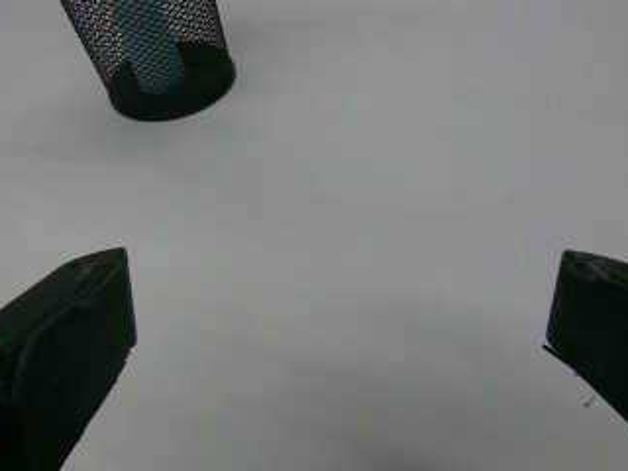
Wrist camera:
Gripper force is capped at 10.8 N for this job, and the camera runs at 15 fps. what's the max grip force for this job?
The grip force is capped at 10.8 N.
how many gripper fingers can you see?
two
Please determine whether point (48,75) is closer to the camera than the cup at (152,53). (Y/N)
N.
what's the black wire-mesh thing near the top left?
a mesh pen holder
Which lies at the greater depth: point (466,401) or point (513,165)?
Point (513,165).
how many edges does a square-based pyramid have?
eight edges
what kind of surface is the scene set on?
It's a plain, pale grey-white flat surface.
